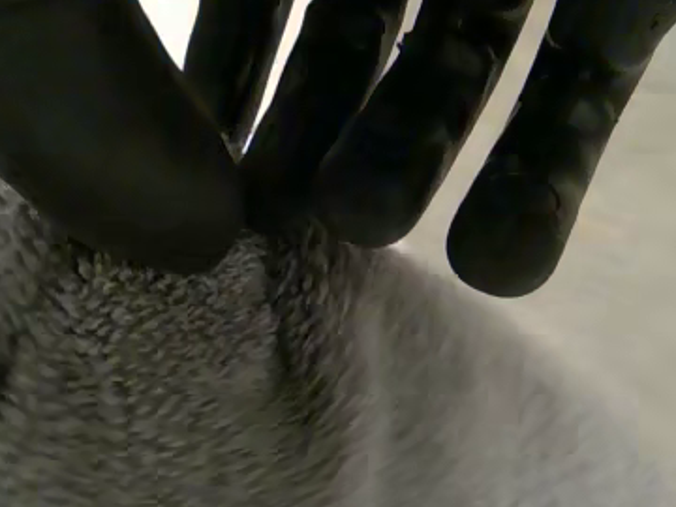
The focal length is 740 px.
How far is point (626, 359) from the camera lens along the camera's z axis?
2.179 feet

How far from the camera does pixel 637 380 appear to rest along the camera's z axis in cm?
65.4

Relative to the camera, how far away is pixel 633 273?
67.2 centimetres

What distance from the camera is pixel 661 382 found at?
0.641 meters

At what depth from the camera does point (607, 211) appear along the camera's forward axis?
27.43 inches

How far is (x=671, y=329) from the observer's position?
0.643 meters
